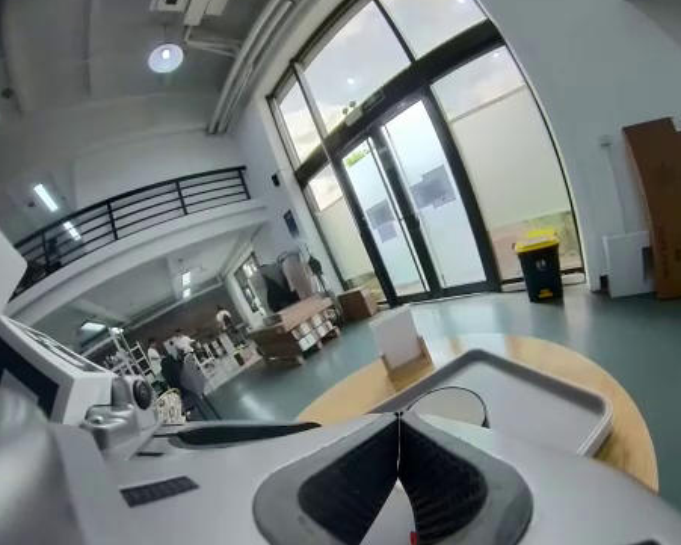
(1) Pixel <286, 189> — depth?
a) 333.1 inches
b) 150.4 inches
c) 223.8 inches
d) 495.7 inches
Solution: b)
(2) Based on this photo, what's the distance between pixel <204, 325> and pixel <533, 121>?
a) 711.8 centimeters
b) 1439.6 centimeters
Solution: a)
